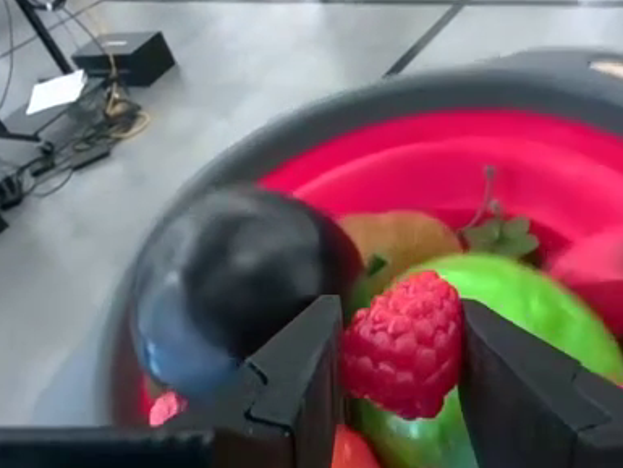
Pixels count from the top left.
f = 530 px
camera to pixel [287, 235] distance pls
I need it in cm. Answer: 11.9 cm
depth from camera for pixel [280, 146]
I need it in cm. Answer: 22.1 cm
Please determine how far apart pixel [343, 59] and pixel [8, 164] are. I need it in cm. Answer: 175.2 cm
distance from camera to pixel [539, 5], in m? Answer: 2.446 m
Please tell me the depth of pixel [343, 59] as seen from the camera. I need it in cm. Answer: 260.4 cm
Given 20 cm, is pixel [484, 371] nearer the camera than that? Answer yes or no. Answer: yes
